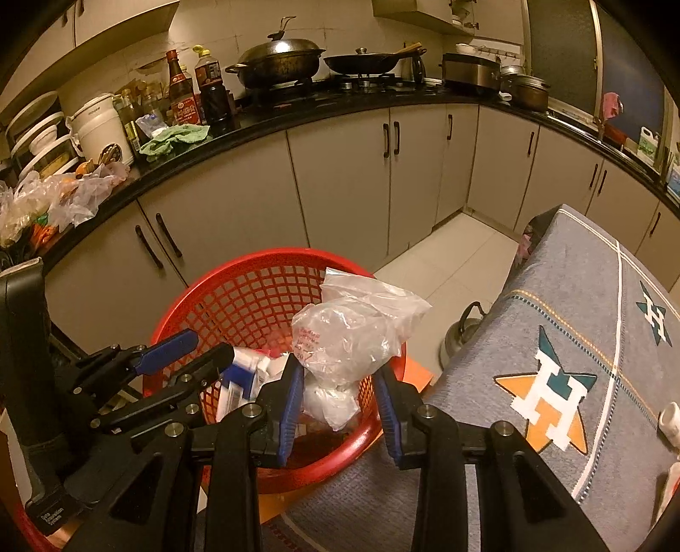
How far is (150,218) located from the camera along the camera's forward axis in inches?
17.89

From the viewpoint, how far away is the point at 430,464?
54 mm

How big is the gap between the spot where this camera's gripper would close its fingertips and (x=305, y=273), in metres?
0.14

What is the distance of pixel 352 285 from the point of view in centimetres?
12.9

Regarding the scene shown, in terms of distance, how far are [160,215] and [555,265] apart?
688 mm

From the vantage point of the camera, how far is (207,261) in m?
0.62

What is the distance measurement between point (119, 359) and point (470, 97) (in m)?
1.50

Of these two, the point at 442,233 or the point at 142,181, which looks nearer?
the point at 142,181

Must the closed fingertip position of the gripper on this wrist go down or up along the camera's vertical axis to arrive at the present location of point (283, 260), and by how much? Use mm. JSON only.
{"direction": "up", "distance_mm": 68}

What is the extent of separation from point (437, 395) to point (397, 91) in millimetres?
1030

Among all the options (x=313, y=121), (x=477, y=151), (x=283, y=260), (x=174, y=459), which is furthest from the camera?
(x=477, y=151)

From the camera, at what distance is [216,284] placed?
0.24 metres

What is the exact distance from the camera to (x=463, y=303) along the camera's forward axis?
104.8 centimetres

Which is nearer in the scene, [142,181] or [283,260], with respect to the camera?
[283,260]

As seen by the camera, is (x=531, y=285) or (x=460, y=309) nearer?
(x=531, y=285)

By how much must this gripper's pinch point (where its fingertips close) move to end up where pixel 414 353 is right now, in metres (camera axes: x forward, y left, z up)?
(0.805, -0.296, -0.190)

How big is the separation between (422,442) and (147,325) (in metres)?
0.75

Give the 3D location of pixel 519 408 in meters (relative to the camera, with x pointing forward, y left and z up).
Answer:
(0.125, -0.119, -0.074)

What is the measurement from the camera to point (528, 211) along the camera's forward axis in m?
1.09

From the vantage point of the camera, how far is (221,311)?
246 millimetres

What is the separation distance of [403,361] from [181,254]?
0.59m

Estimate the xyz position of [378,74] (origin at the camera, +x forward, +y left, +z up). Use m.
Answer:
(0.847, -0.193, 0.980)

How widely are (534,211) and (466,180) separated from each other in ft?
1.44

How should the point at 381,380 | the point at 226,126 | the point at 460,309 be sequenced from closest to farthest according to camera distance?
1. the point at 381,380
2. the point at 226,126
3. the point at 460,309

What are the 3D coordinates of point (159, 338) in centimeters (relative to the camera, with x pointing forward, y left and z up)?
(18.9, 15.4, -4.0)

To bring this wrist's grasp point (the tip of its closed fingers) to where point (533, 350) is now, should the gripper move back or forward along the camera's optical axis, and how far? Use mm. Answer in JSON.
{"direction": "forward", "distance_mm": 20}

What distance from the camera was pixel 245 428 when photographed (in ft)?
0.23
